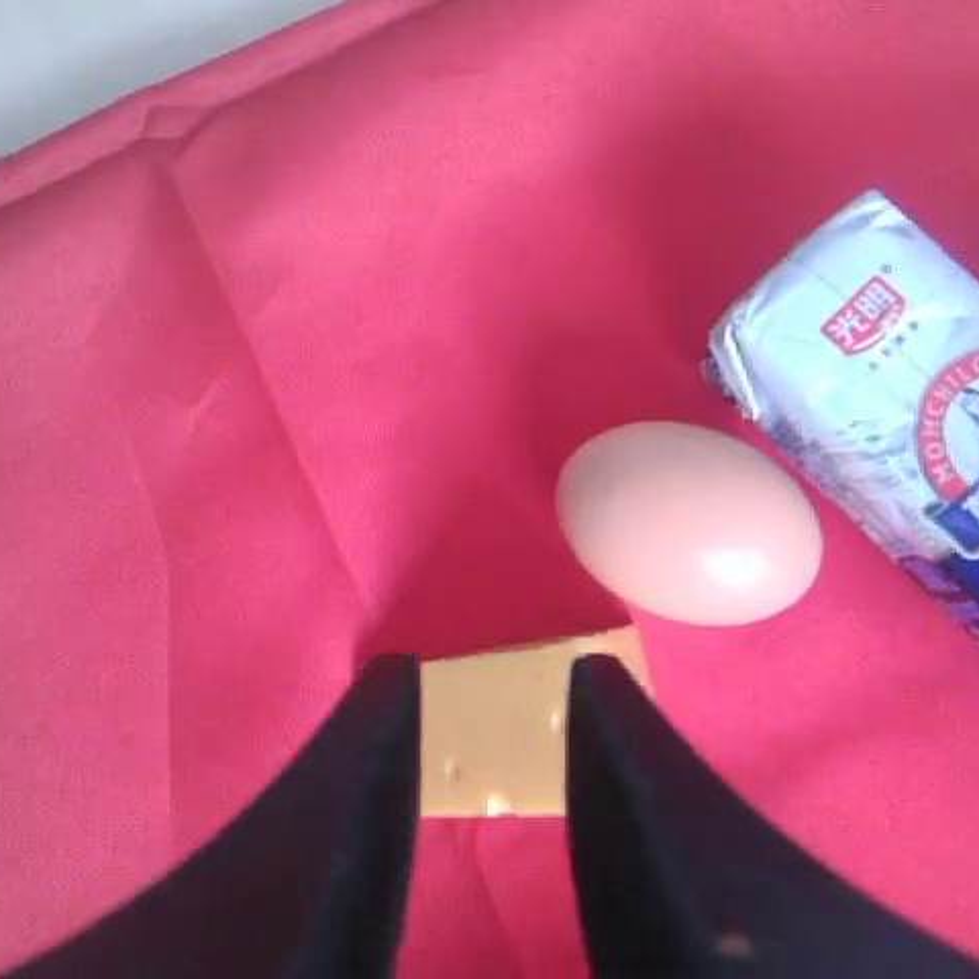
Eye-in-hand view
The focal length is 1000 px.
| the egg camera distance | 21.3 centimetres. |
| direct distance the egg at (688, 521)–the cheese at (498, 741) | 6.1 centimetres. |
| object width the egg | 5.9 centimetres. |
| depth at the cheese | 21.1 centimetres. |
